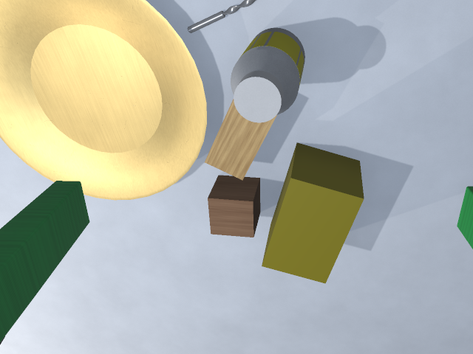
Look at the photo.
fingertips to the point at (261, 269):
14 in
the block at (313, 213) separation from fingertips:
9 in
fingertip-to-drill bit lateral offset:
left: 2 in
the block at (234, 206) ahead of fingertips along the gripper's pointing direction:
9 in
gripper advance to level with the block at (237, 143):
9 in
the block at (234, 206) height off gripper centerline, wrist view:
down: 5 in
